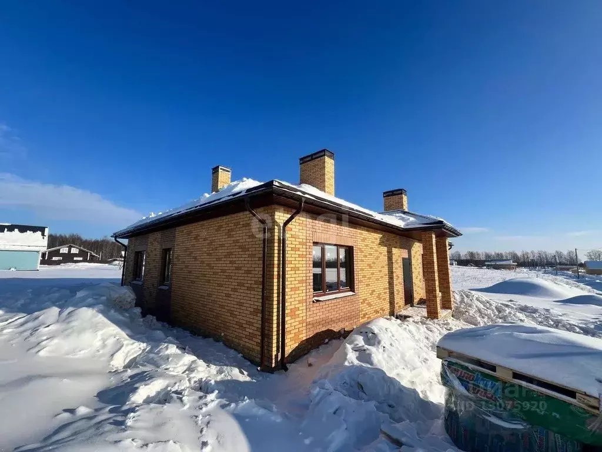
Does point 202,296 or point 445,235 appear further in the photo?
point 445,235

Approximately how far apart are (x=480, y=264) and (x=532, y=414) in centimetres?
7334

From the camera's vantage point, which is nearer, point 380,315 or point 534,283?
point 380,315

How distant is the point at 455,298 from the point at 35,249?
40066 mm

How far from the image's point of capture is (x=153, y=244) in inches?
341

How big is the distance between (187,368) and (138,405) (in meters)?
1.38

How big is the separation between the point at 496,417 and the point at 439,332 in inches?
190

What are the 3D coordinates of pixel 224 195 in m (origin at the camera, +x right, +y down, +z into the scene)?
(-1.78, -0.72, 5.84)

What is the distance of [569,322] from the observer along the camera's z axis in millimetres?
9070

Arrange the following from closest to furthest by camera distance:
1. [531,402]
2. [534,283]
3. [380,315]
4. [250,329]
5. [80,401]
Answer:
[531,402] < [80,401] < [250,329] < [380,315] < [534,283]

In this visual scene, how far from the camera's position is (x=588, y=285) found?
2475 centimetres

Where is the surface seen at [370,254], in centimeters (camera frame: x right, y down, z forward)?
(203, 84, 739)

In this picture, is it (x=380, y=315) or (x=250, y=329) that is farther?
(x=380, y=315)

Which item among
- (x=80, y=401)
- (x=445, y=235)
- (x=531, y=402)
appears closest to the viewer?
(x=531, y=402)

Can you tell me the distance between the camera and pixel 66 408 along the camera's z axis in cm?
259

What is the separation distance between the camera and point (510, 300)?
13602mm

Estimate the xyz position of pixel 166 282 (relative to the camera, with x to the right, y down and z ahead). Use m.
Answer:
(-4.28, 1.81, 8.02)

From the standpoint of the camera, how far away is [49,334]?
4.39 meters

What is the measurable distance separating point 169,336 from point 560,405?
643 centimetres

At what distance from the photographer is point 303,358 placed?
4.88m

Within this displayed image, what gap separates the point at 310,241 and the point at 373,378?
106 inches

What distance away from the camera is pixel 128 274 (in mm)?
10602

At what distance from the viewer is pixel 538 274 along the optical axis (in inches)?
1495
